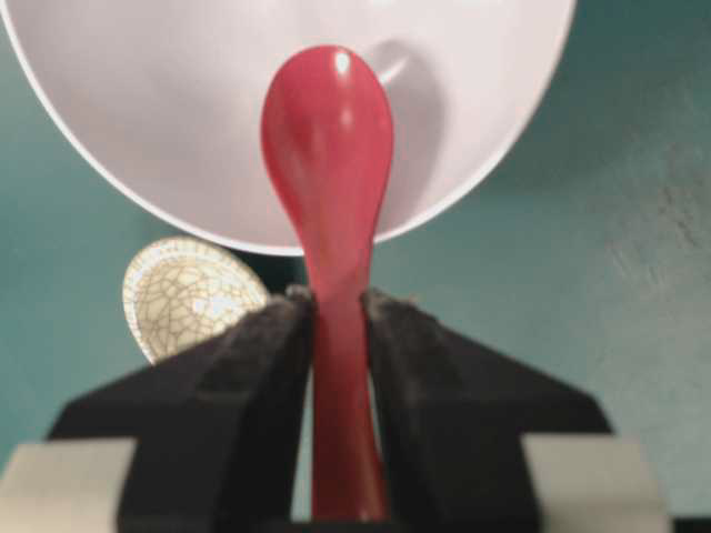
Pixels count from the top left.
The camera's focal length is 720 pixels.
How much distance separates the camera from pixel (161, 106), in cm? Answer in JSON.
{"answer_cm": 23.0}
How much distance separates the camera from pixel (464, 33), in cm? Answer in JSON.
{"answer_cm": 21.6}
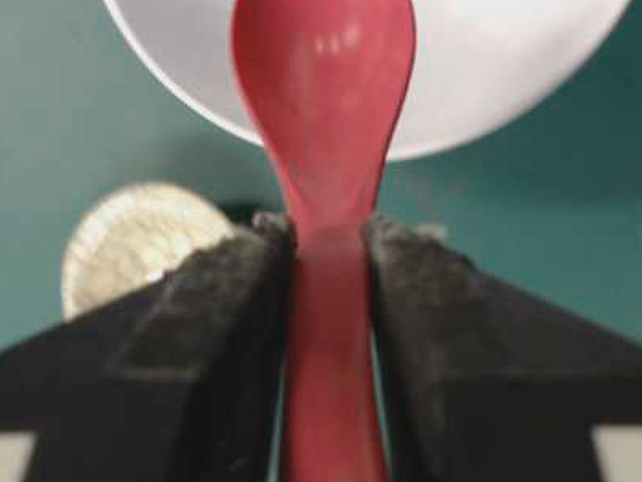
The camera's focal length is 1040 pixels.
How much distance separates the camera from pixel (493, 216), in cm? Answer in JSON.
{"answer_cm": 32.8}
How much distance separates the camera from pixel (264, 154), in cm? Answer in JSON.
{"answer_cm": 34.4}
